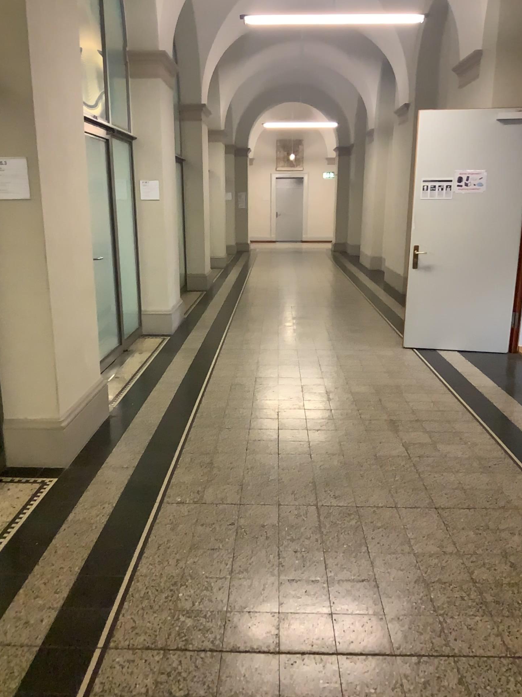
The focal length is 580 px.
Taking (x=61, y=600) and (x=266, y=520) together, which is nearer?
(x=61, y=600)

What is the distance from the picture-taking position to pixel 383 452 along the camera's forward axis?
3606 mm

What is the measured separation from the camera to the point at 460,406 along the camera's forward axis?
4384 millimetres

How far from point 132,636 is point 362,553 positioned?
1.04 metres

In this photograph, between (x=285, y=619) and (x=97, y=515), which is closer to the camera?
(x=285, y=619)

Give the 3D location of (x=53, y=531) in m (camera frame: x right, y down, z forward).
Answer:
(-0.98, 0.86, 2.74)

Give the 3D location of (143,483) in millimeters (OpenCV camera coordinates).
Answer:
(-651, 745, 3229)

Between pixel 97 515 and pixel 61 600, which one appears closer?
pixel 61 600

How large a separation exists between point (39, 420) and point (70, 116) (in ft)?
5.70

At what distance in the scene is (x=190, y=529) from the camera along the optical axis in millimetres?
2768

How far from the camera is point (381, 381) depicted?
4.97 meters

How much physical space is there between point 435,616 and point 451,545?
1.63 ft

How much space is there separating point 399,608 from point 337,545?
46cm

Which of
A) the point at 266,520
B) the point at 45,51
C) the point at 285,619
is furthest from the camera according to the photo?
the point at 45,51

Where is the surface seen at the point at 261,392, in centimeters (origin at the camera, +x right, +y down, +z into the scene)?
(0, 36, 473)

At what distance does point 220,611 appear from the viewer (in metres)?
2.23

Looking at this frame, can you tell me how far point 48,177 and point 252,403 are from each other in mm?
2188

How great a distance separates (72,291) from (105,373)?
1208mm

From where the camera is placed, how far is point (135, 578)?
241 cm

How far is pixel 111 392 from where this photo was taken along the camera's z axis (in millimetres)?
4307

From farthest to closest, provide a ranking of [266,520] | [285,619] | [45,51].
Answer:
[45,51] > [266,520] > [285,619]

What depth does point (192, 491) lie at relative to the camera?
10.3 ft

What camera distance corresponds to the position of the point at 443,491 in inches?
123
